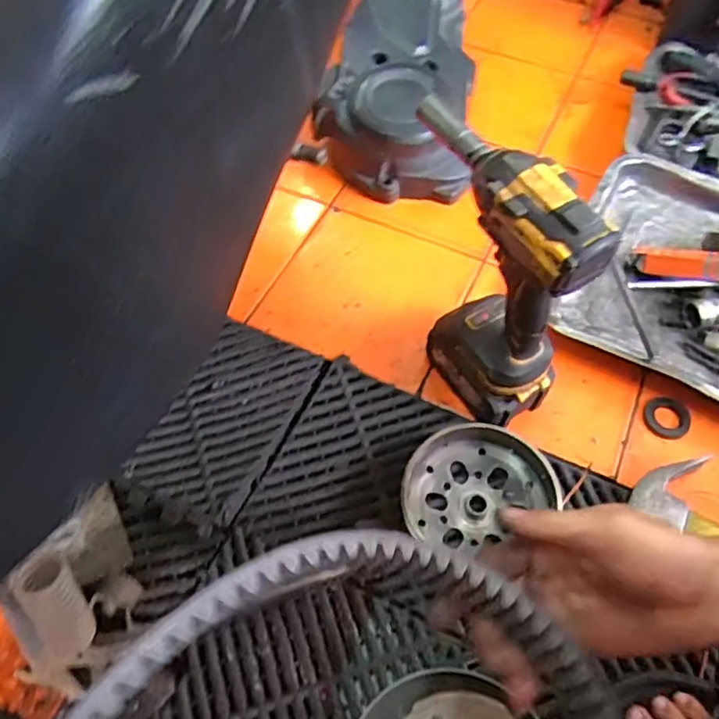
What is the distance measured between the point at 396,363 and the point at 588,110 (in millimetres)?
496

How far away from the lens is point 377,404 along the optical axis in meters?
0.611

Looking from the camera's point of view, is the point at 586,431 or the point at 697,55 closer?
the point at 586,431

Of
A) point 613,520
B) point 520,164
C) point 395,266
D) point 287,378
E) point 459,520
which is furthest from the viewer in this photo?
point 395,266

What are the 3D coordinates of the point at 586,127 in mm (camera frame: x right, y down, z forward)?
(314, -320, 862)

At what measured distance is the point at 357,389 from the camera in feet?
2.024

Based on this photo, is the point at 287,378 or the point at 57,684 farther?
the point at 287,378

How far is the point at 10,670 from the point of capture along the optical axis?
0.482 meters

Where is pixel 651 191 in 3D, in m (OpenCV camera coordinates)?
(0.342, -0.197, 0.731)

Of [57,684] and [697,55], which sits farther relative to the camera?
[697,55]

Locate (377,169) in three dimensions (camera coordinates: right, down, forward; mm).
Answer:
(21, -228, 749)

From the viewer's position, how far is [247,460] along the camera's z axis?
1.890 feet

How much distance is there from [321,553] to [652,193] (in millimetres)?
646

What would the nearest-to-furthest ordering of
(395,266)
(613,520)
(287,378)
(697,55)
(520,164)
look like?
(613,520) < (520,164) < (287,378) < (395,266) < (697,55)

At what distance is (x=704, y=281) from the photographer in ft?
2.112

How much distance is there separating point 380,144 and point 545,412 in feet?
1.166

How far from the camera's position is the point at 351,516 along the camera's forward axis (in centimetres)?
56.1

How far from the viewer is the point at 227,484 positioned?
0.559 metres

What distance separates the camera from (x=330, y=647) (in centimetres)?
50.0

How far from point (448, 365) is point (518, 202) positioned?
0.715 feet

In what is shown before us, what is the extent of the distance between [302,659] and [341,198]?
0.524 metres

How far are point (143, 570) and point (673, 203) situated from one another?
688 millimetres

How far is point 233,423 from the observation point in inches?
23.59
